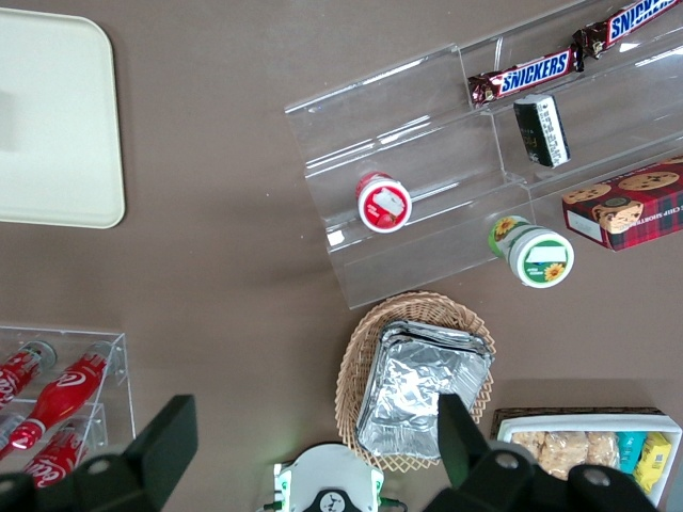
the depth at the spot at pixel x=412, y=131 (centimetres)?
55.4 centimetres.

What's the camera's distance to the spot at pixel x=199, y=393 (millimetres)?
671 millimetres.

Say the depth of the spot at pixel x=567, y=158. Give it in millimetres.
434 millimetres.

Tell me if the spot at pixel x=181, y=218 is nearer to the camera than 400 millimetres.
No.

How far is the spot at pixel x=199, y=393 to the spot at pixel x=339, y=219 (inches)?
14.2 inches.

